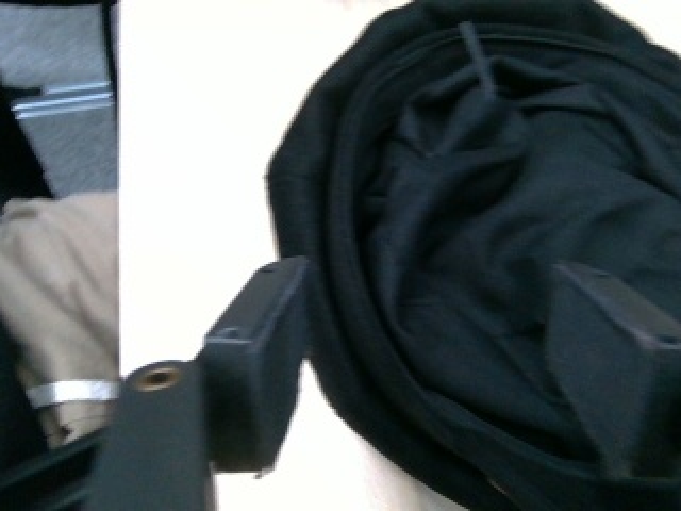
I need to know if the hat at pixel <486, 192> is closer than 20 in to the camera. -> yes
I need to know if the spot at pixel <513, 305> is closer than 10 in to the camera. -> yes
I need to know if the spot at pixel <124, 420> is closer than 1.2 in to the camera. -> no
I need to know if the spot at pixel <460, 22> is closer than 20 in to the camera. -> yes
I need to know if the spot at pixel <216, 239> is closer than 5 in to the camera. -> no
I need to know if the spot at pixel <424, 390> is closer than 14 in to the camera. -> yes
